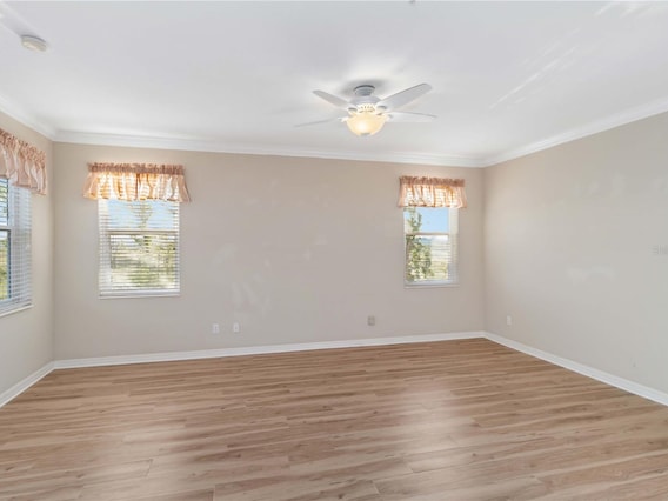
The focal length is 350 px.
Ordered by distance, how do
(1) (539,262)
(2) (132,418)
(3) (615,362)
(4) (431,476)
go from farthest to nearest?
(1) (539,262), (3) (615,362), (2) (132,418), (4) (431,476)

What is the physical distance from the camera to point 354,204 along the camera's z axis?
4.79 metres

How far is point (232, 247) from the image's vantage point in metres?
4.34

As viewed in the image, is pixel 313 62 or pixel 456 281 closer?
pixel 313 62

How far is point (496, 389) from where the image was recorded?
3444 mm

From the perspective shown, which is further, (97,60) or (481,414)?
(481,414)

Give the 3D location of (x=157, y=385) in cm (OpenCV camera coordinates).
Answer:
(-175, 133, 341)

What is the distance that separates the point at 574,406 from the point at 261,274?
3.42m

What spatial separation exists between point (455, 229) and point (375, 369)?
8.24 feet

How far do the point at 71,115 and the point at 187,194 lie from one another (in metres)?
1.31

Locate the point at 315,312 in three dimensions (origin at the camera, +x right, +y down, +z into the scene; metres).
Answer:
(-0.25, 0.82, 4.65)

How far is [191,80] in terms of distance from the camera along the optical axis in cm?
263

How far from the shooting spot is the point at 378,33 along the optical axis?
210 centimetres

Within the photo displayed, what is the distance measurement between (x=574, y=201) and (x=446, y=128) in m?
1.65

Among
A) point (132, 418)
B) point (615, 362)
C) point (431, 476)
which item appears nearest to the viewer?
point (431, 476)

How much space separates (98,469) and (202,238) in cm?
261

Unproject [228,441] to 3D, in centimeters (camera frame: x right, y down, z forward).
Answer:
(-74, 135, 246)

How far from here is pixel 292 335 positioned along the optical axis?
4570 millimetres

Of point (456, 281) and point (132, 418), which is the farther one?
point (456, 281)

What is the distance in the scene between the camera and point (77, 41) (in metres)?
2.09

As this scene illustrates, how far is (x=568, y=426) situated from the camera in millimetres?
2768

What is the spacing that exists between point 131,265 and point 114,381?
1.29 m

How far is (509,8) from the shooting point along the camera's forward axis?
1.92 metres
